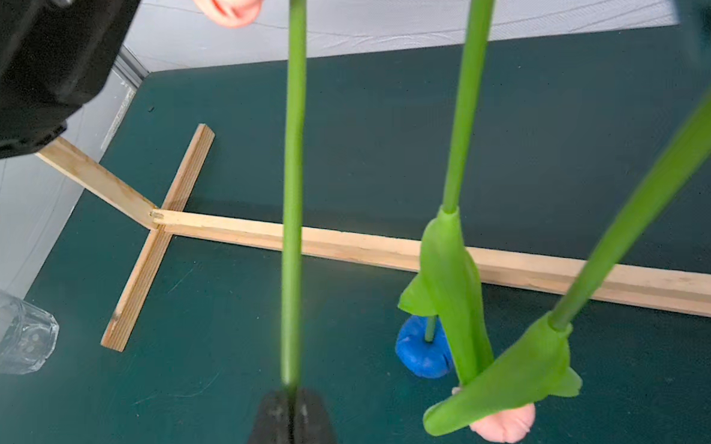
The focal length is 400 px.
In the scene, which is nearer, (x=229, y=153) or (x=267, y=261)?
(x=267, y=261)

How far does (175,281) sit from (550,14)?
0.477 m

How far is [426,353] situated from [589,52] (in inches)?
12.50

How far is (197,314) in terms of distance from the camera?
1.338 ft

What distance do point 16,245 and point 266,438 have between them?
64.1 cm

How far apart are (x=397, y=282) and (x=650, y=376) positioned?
16.9 cm

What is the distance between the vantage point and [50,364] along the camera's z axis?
0.426 metres

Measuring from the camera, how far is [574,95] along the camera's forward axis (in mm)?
413

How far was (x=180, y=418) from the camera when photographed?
0.364 metres

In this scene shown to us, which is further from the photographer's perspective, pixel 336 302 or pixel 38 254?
pixel 38 254

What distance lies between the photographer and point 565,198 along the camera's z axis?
0.371 metres

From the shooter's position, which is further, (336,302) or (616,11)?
(616,11)

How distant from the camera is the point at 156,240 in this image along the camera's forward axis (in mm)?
439

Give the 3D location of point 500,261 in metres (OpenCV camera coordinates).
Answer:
(0.100, 0.025, 0.319)

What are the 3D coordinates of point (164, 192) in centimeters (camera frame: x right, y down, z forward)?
(-25.6, -3.7, 50.2)

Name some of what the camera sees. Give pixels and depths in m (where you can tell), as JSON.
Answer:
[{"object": "pink tulip", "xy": [504, 424]}, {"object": "blue tulip", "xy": [420, 349], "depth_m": 0.325}]

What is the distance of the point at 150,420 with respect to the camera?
368mm

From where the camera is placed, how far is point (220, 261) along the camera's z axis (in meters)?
0.430
